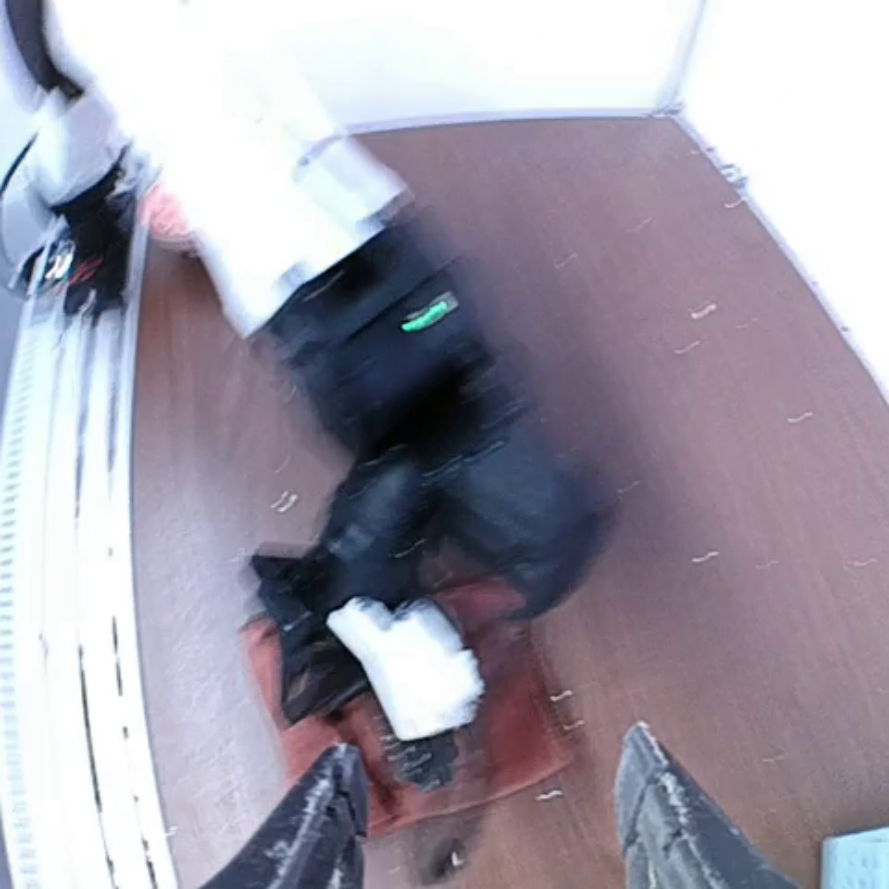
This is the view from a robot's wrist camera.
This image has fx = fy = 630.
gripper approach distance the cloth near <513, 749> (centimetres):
19.0
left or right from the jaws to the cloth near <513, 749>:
right
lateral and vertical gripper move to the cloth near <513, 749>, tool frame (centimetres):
1.7 right, then 23.3 down
